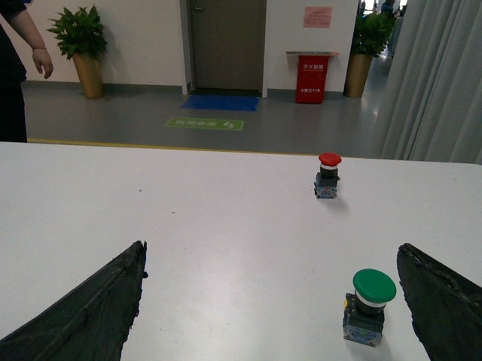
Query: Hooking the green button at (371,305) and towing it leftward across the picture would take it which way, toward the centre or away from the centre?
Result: Toward the centre.
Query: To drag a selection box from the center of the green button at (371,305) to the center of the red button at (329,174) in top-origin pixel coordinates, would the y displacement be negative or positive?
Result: Negative.
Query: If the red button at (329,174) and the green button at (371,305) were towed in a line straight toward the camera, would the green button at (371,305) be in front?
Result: Yes.
